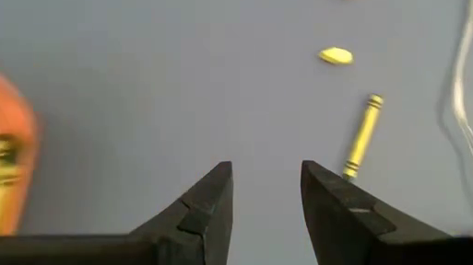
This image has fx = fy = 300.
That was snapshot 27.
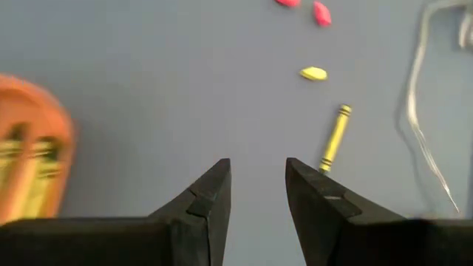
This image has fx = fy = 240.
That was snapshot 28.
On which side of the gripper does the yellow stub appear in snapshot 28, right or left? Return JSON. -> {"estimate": "right"}
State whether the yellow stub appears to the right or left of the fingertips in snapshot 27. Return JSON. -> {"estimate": "right"}
